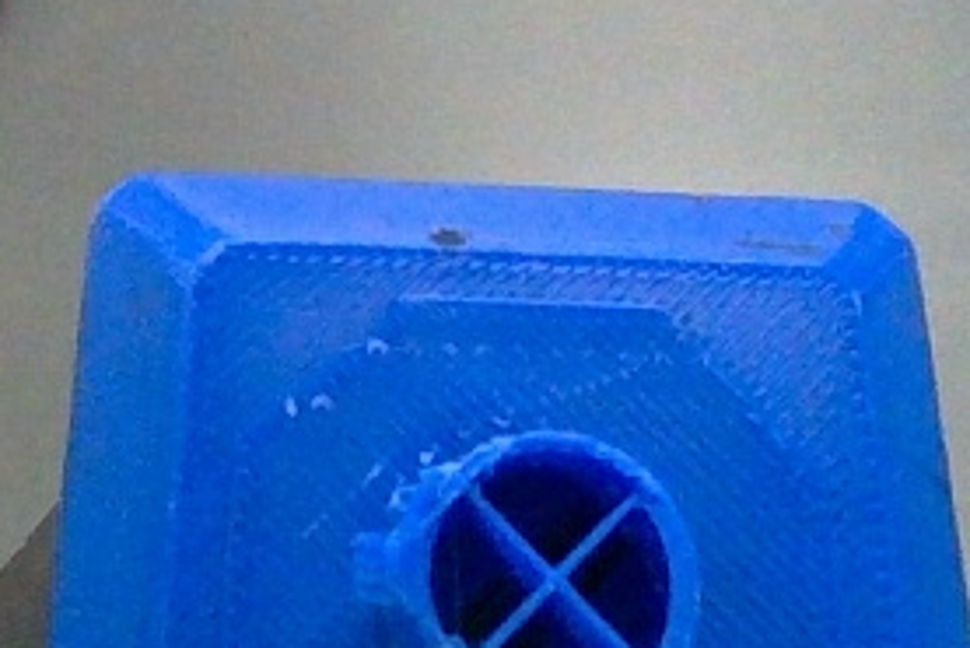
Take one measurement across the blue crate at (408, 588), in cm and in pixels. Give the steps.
True span ≈ 4.3 cm
Opposite edges: (57, 588), (961, 588)
Apparent span = 961 - 57 = 904 px
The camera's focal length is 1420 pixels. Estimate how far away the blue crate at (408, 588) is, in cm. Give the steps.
Distance = focal length · true span / apparent span = 1420 · 4.3 / 904 = 6.8 cm
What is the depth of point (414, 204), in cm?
7.3
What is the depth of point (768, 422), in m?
0.067
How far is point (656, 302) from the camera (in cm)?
6.9
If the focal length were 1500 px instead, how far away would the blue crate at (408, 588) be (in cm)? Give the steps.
Distance = focal length · true span / apparent span = 1500 · 4.3 / 904 = 7.1 cm
